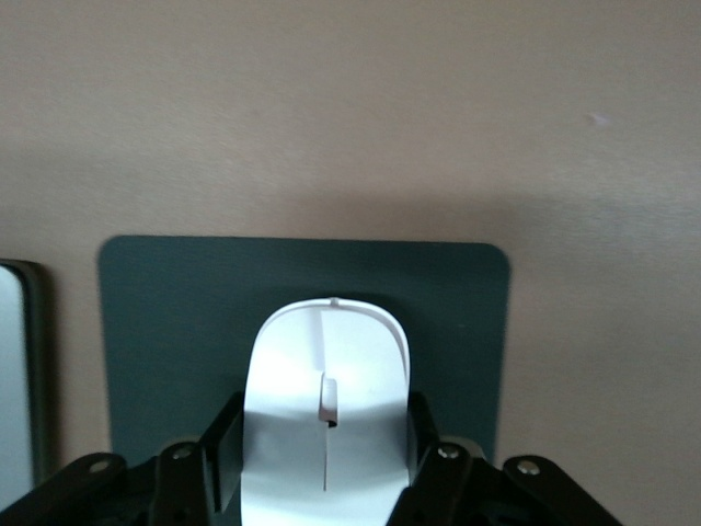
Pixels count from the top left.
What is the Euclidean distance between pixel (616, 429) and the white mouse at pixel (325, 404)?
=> 12.8 centimetres
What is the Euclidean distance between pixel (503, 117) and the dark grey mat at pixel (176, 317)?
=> 14.9 centimetres
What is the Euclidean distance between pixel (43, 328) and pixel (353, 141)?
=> 14.5 centimetres
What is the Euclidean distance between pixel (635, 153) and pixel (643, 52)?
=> 3.6 centimetres
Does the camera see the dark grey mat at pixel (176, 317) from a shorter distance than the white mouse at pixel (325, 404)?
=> no
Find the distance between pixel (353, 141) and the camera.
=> 16.1 centimetres
